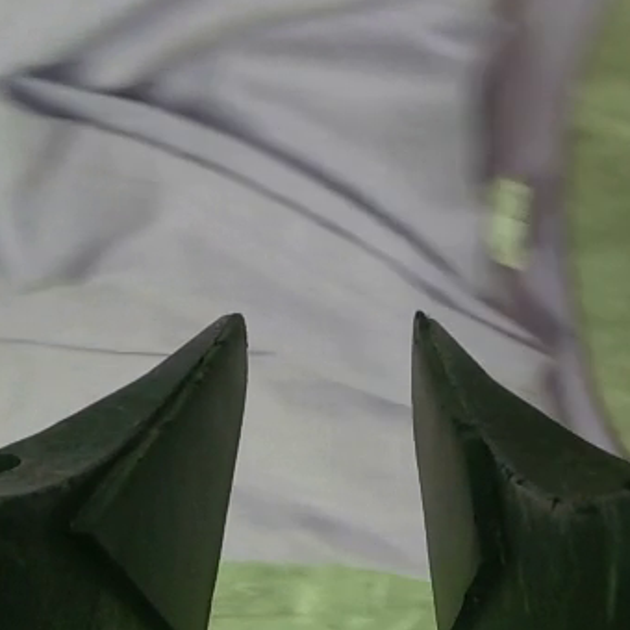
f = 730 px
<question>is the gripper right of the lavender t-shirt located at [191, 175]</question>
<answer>Yes</answer>
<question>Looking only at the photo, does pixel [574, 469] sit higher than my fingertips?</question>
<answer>No</answer>
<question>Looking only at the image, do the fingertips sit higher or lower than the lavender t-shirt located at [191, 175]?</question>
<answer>Lower</answer>
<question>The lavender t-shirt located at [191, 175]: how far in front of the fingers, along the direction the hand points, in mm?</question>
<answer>92 millimeters</answer>
